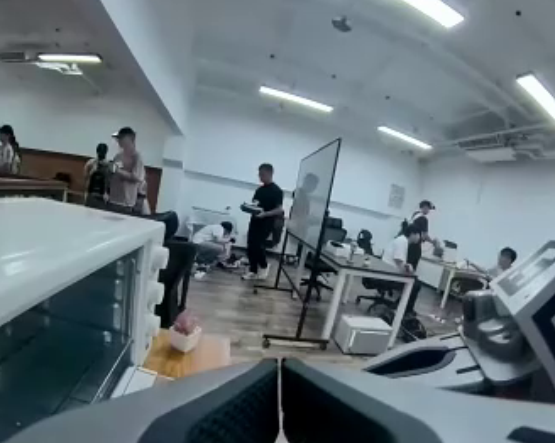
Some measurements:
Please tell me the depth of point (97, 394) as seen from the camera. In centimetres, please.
27.0

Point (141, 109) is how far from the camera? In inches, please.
172.1

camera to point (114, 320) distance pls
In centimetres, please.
34.4

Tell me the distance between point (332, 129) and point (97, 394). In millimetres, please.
5612

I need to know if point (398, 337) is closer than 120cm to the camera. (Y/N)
N

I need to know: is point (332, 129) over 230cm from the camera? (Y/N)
Y

